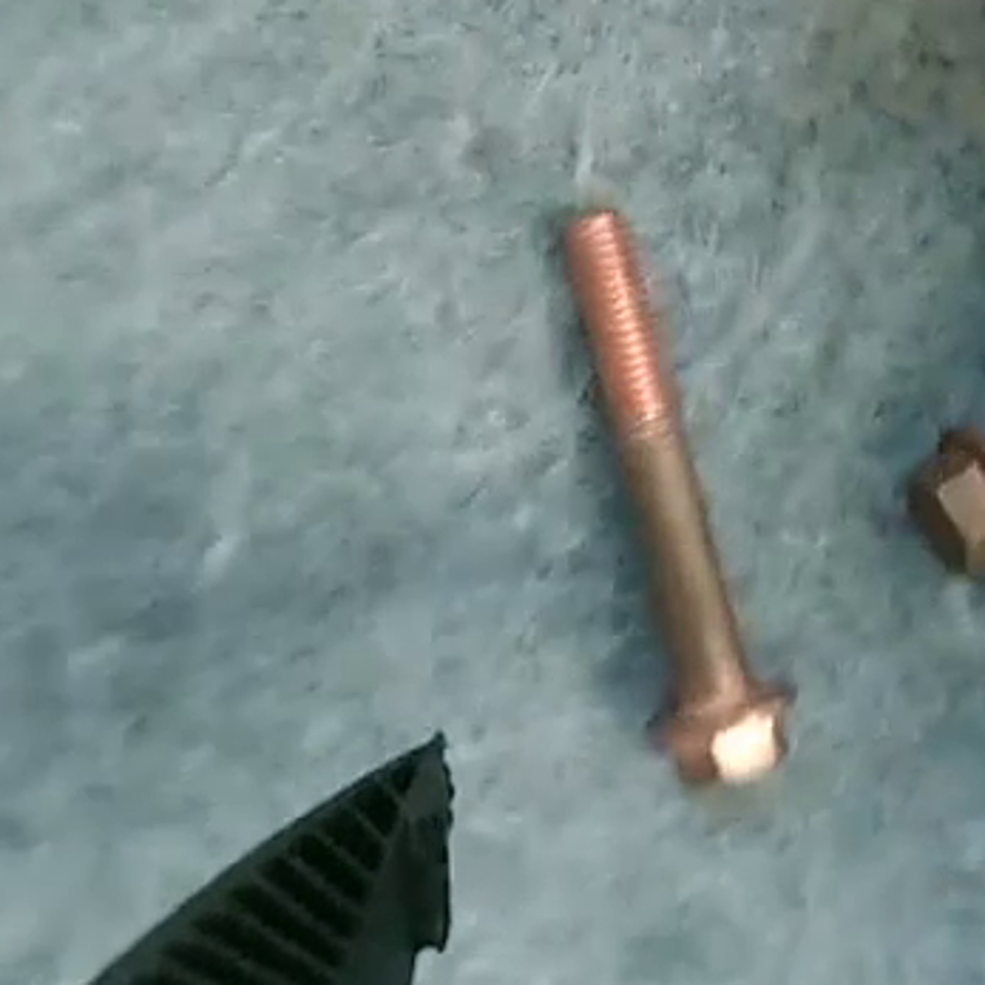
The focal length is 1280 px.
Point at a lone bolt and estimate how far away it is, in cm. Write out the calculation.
Pixel: (657, 475)
Endpoints: (622, 219), (737, 780)
Span in the image = √((737 - 622)² + (780 - 219)²) = 573 px
Actual span ≈ 7.5 cm
Depth = focal length × actual span / span in the image = 1280 × 7.5 / 573 = 16.8 cm
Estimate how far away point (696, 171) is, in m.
0.172
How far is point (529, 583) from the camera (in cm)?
17.6
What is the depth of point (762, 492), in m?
0.175
